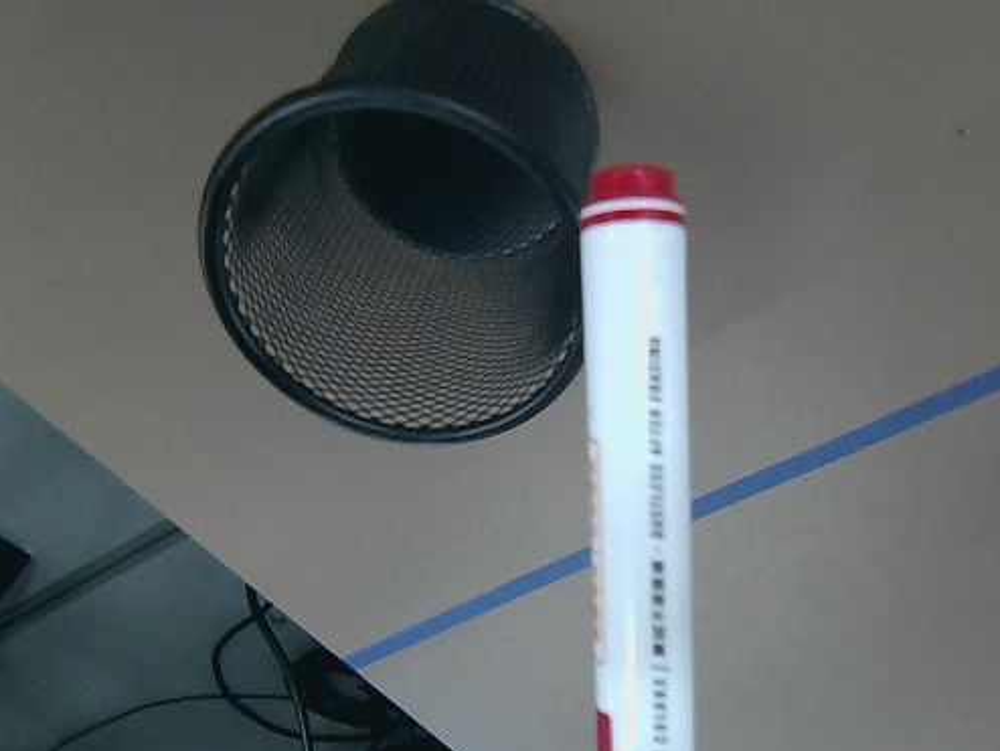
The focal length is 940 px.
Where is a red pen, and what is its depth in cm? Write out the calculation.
Position in the image: (640, 547)
Opposite edges: (594, 569), (691, 568)
Size in pixels = sqrt((691 - 594)^2 + (569 - 568)^2) = 97 px
Actual size ≈ 1.3 cm
Depth = focal length * actual size / size in pixels = 940 * 1.3 / 97 = 12.6 cm
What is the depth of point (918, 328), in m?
0.329
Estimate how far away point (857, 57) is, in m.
0.273
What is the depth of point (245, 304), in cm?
22.7
